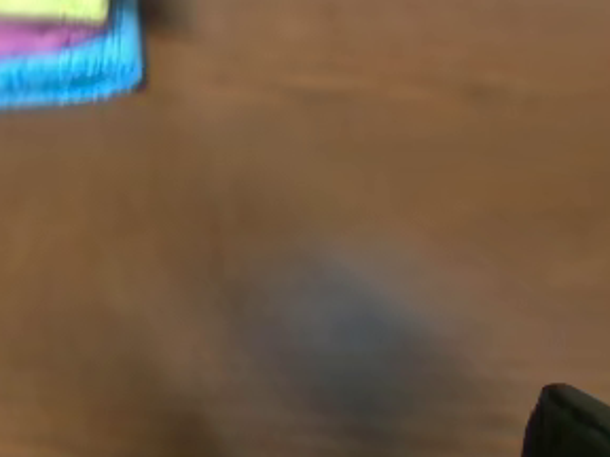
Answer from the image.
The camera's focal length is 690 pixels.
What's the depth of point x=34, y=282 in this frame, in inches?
10.7 inches
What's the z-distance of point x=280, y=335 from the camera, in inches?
10.7 inches
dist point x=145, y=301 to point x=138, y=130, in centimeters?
9.3 centimeters
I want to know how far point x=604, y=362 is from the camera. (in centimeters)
27.8 centimeters
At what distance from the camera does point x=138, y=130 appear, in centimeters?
32.3 centimeters
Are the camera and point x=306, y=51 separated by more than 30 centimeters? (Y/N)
Y
